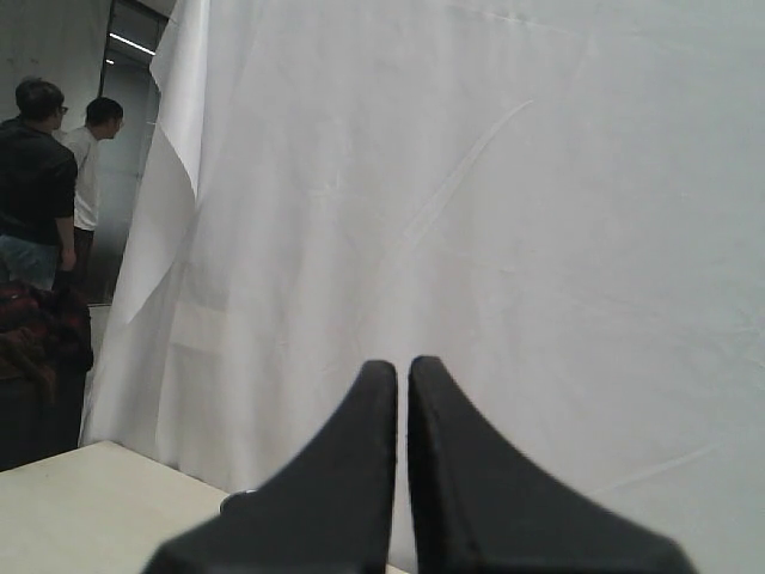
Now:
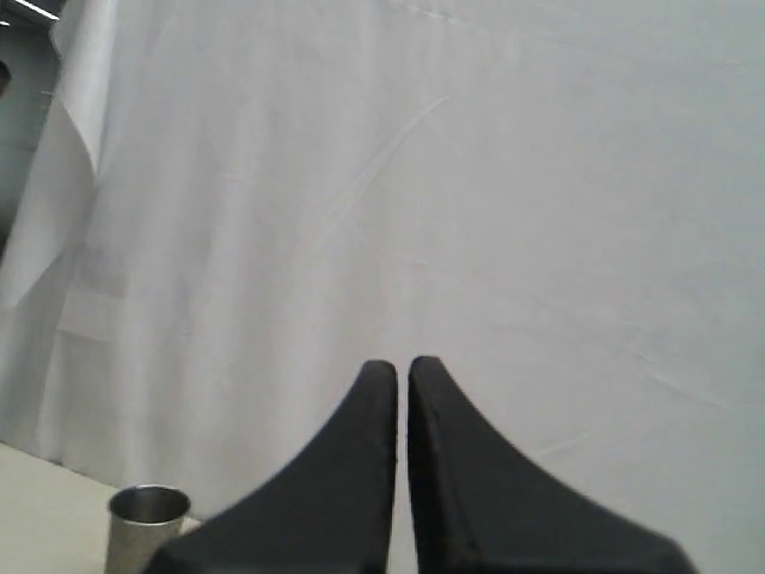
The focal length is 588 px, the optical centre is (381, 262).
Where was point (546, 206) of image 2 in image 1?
[644, 204]
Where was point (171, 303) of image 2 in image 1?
[268, 315]
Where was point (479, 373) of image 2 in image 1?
[578, 382]
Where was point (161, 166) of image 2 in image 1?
[255, 186]
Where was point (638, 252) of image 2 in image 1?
[752, 249]
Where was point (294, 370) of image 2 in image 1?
hidden
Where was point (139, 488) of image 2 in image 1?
[247, 493]
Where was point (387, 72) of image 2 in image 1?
[468, 77]
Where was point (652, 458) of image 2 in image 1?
out of view
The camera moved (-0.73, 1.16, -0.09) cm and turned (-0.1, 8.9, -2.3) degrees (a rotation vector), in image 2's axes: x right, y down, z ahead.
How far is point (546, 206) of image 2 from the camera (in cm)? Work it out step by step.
Same point in image 1: (644, 204)
Lens distortion: small
Without the rotation = (644, 204) rotated by (0.1, -8.9, 2.3) degrees = (543, 214)
Disparity in y = 214 - 206 = 8 px, too small to triangulate
Estimated depth: about 79.1 cm
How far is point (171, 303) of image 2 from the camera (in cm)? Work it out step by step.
Same point in image 1: (268, 315)
Lens distortion: small
Without the rotation = (268, 315) rotated by (0.1, -8.9, 2.3) degrees = (167, 310)
Disparity in y = 310 - 303 = 7 px, too small to triangulate
Estimated depth: about 91.1 cm
